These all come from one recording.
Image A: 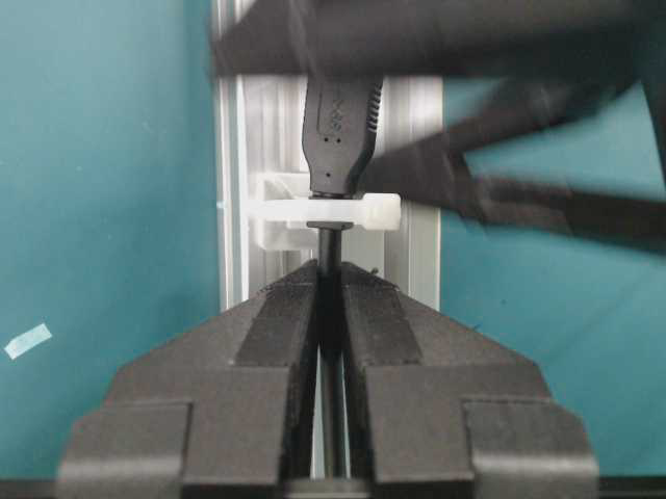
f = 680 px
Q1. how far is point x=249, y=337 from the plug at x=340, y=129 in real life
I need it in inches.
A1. 2.6

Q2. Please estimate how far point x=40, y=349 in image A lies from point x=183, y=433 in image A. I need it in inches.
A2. 5.1

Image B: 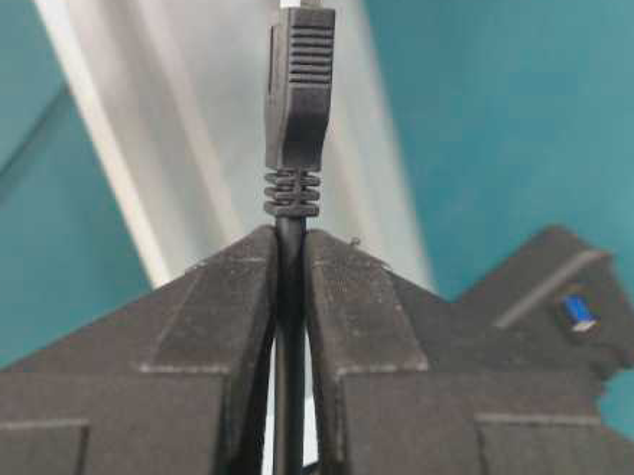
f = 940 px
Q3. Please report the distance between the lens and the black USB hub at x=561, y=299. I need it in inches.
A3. 9.9

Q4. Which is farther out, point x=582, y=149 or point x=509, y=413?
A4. point x=582, y=149

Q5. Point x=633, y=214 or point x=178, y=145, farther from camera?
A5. point x=633, y=214

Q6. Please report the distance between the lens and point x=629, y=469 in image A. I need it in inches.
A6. 10.7

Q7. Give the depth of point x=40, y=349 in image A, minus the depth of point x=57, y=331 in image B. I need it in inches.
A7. -1.9

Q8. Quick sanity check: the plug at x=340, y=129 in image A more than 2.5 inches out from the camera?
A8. yes

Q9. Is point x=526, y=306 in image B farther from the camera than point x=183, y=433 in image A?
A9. yes

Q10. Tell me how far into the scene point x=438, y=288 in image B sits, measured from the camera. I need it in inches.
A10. 10.3

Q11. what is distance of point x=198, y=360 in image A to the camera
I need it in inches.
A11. 3.4

